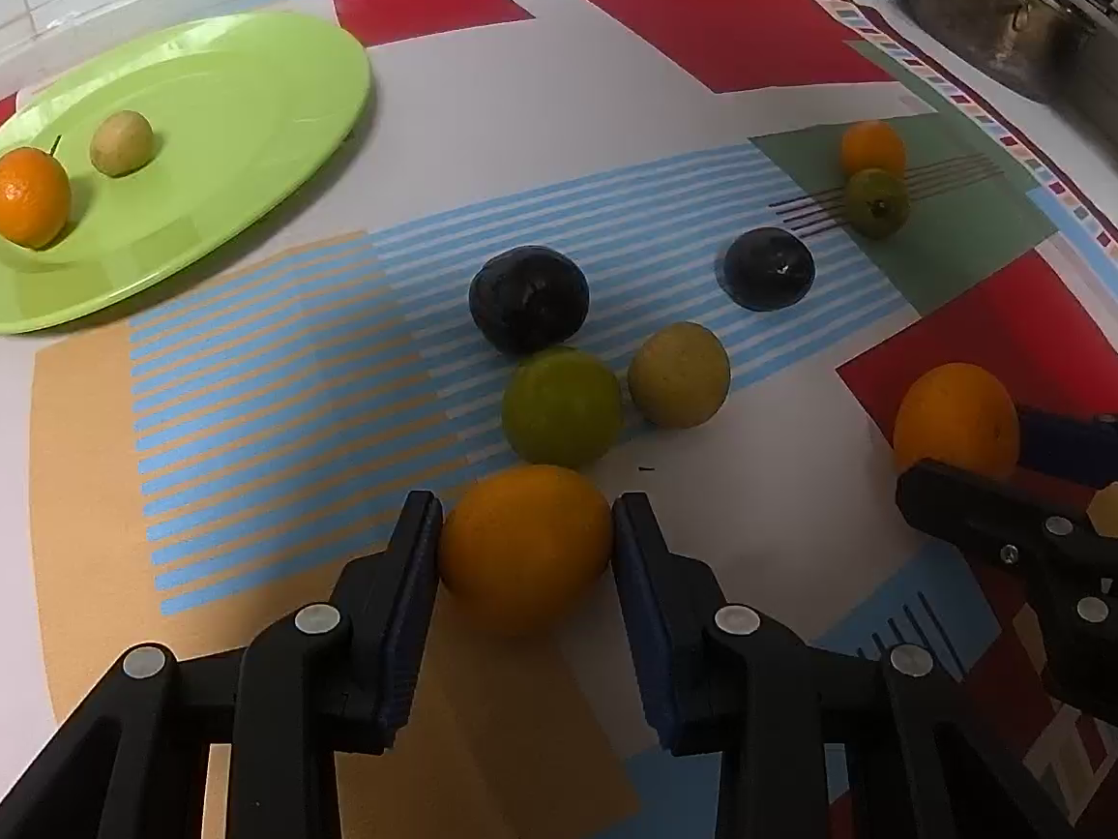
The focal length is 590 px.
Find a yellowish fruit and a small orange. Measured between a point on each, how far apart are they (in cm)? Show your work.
Yellowish fruit: at (679, 374), depth ≈ 13.6 cm
Small orange: at (526, 554), depth ≈ 9.8 cm
Difference across the image ≈ 4.6 cm
Depth difference = 13.6 - 9.8 = 3.8 cm
Straight-line distance = √(difference across the image² + depth difference²) = √(4.6² + 3.8²) = 6.0 cm
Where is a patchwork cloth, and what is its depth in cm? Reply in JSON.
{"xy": [727, 21], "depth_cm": 31.7}
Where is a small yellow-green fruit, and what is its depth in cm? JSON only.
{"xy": [120, 142], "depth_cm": 18.1}
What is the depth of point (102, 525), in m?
0.121
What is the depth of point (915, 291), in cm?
18.8
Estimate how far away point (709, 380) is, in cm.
13.7
